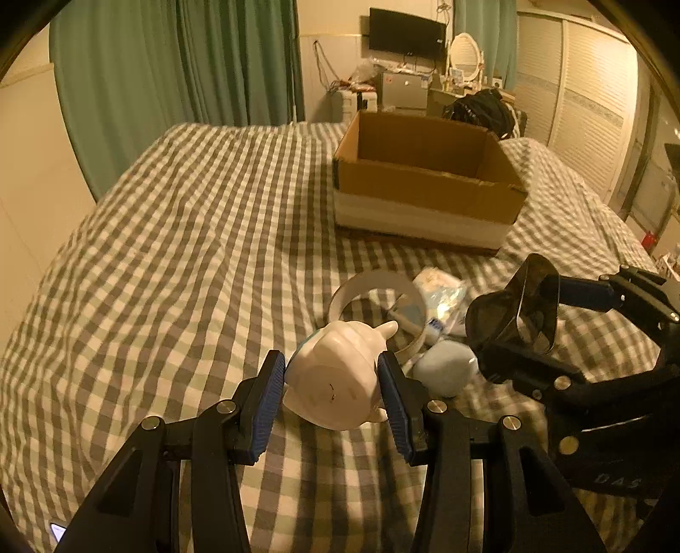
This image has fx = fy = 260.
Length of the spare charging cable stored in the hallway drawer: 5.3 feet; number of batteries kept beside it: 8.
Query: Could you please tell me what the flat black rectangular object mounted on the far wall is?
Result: A television or monitor screen
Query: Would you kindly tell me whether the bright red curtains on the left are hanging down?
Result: They are hanging, but they're green.
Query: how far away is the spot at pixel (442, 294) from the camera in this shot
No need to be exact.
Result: 9 in
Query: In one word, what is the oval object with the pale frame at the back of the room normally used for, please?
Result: Reflection
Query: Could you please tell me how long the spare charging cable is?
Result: 5.3 feet
